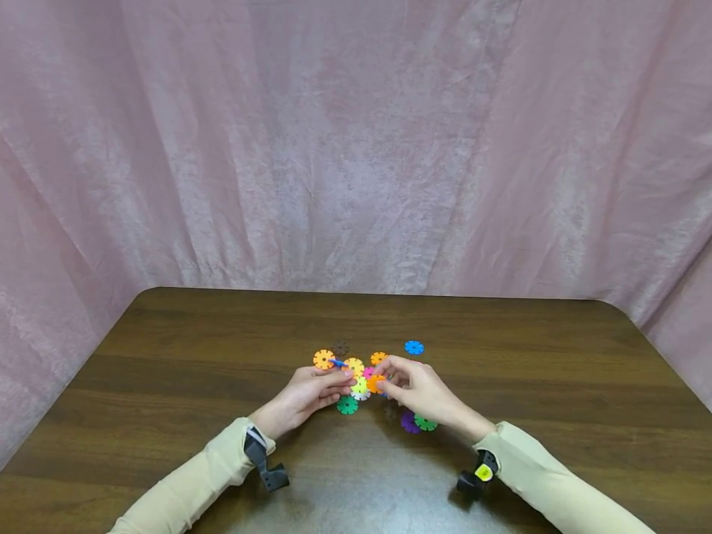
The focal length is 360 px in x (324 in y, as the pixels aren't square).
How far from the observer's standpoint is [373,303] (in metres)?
0.766

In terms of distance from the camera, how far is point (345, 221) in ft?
2.136

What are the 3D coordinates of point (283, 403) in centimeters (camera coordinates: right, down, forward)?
(-9.6, 19.7, 46.2)

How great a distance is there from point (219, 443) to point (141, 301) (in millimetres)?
486

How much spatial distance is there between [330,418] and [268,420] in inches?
5.00

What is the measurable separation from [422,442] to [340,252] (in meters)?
0.376

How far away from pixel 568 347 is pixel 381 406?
0.362 m

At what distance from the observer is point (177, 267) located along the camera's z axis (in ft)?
2.391

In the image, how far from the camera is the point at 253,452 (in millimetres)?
402

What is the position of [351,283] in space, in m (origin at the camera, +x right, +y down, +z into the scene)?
(-0.013, 0.038, 0.763)

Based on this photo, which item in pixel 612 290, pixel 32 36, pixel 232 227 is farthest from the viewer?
pixel 612 290

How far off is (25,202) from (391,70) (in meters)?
0.557

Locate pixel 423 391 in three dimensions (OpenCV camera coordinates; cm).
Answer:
(8.5, 17.7, 47.3)

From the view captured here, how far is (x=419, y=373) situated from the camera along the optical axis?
19.08 inches

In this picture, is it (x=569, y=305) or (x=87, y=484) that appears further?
(x=569, y=305)

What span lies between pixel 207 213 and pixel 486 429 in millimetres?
577

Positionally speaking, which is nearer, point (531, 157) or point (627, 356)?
point (531, 157)

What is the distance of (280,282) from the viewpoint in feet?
2.519

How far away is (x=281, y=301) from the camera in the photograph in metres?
0.765

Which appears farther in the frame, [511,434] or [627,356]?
[627,356]

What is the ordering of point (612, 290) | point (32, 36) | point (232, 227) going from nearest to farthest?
1. point (32, 36)
2. point (232, 227)
3. point (612, 290)

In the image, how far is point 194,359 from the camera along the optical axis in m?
0.620

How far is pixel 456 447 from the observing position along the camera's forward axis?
51.6 centimetres
